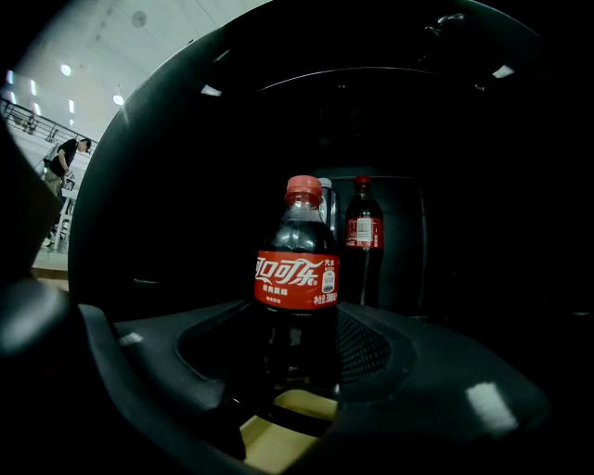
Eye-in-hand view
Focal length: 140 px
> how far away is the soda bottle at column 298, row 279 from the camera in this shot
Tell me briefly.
The soda bottle at column 298, row 279 sits about 0.079 m away.
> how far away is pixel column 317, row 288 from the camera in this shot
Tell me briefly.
Pixel column 317, row 288 sits about 0.080 m away.
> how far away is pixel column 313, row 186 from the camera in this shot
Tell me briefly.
Pixel column 313, row 186 sits about 0.105 m away.
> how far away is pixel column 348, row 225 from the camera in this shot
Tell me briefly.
Pixel column 348, row 225 sits about 0.224 m away.
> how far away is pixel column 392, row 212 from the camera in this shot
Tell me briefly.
Pixel column 392, row 212 sits about 0.255 m away.
